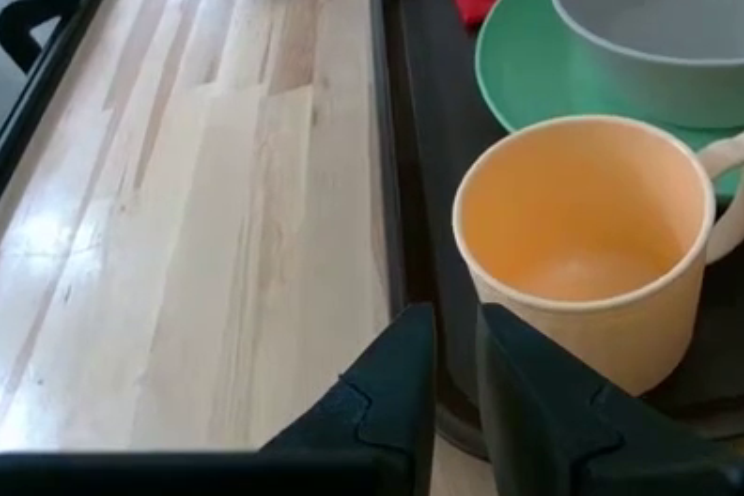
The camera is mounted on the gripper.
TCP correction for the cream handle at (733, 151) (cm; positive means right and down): 10, -1
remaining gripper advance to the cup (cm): 15
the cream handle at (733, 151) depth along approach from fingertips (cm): 11
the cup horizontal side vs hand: right
